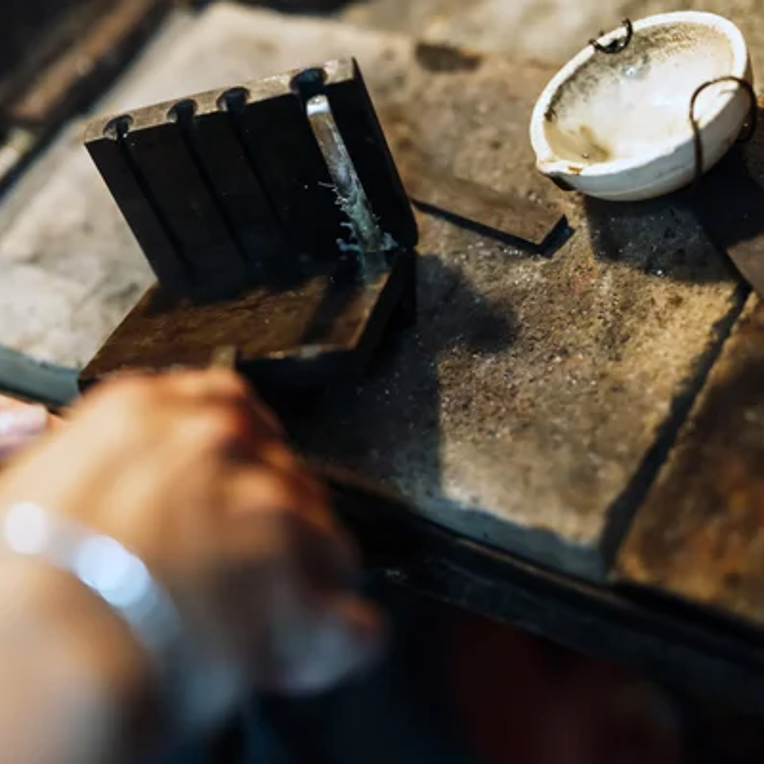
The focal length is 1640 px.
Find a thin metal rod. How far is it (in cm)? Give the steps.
Pixel: (344, 176)
Endpoints: (312, 98), (375, 251)
Apparent span = √((375 - 312)² + (251 - 98)²) = 165 px
Real span ≈ 5.3 cm
Depth = focal length × real span / apparent span = 1640 × 5.3 / 165 = 52.7 cm
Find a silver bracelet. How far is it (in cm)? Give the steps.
Pixel: (94, 570)
Endpoints: (8, 509), (178, 631)
Apparent span = √((178 - 8)² + (631 - 509)²) = 209 px
Real span ≈ 5.4 cm
Depth = focal length × real span / apparent span = 1640 × 5.4 / 209 = 42.4 cm
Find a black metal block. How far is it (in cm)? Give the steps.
Pixel: (258, 228)
Endpoints: (243, 369), (281, 75)
Apparent span = √((281 - 243)² + (369 - 75)²) = 296 px
Real span ≈ 9.8 cm
Depth = focal length × real span / apparent span = 1640 × 9.8 / 296 = 54.3 cm
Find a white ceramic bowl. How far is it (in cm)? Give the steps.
Pixel: (644, 107)
Endpoints: (539, 170), (745, 46)
Apparent span = √((745 - 539)² + (170 - 46)²) = 240 px
Real span ≈ 8.1 cm
Depth = focal length × real span / apparent span = 1640 × 8.1 / 240 = 55.4 cm
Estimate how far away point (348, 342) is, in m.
0.511
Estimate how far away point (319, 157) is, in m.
0.533
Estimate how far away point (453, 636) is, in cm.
55.9
